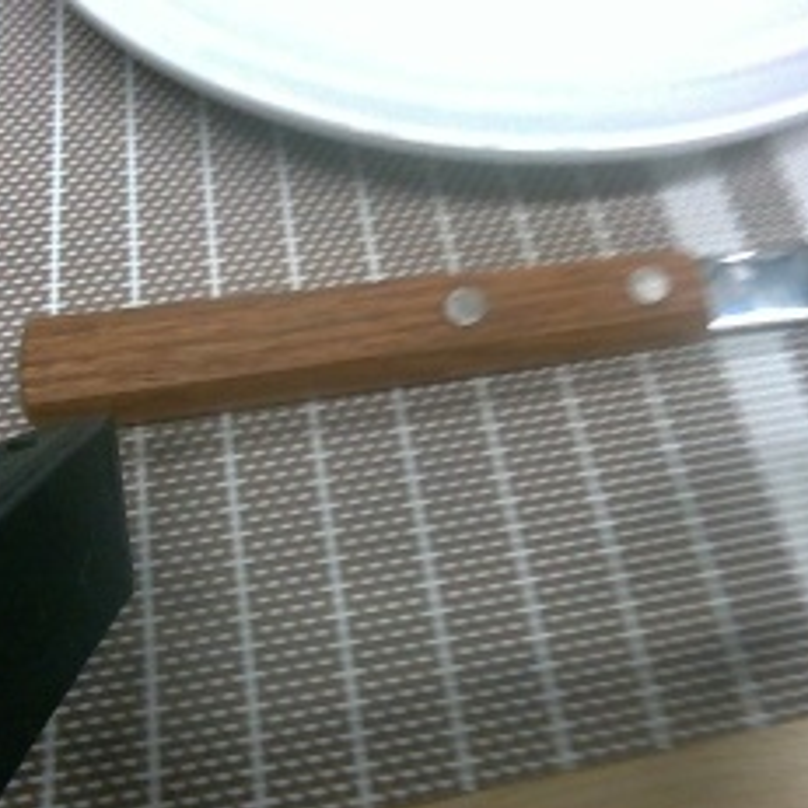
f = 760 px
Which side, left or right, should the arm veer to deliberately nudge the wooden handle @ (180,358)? left
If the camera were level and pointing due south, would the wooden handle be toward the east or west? east
